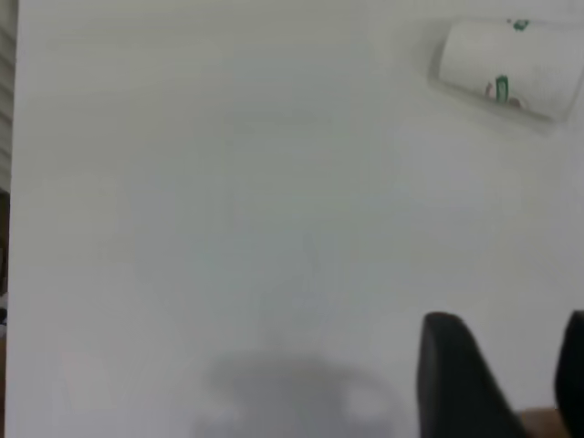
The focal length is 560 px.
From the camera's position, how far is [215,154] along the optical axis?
556mm

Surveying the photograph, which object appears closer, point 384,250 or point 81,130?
point 384,250

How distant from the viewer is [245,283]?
0.524m

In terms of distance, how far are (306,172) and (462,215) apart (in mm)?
154

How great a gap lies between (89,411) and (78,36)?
1.250 ft

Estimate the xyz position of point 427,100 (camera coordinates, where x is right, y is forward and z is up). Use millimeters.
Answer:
(128, 556, 124)

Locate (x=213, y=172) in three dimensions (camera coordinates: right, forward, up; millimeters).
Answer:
(-84, 552, 53)

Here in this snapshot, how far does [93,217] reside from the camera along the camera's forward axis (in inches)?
21.61

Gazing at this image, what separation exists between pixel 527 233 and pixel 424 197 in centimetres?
9.8

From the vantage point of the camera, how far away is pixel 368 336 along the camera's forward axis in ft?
1.658

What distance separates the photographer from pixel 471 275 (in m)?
0.512

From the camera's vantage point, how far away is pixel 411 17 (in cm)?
57.9

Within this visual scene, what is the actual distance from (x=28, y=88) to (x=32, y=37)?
6.0 centimetres

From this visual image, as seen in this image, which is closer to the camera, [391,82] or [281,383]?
[281,383]

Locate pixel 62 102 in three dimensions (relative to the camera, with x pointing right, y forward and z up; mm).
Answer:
(-242, 581, 127)

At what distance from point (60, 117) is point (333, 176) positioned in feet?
0.939

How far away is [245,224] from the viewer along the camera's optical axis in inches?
21.15

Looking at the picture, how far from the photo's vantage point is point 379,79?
0.565 meters

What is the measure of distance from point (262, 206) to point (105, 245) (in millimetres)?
155

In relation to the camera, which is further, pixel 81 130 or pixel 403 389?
pixel 81 130

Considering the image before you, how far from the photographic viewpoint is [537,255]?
1.682 ft
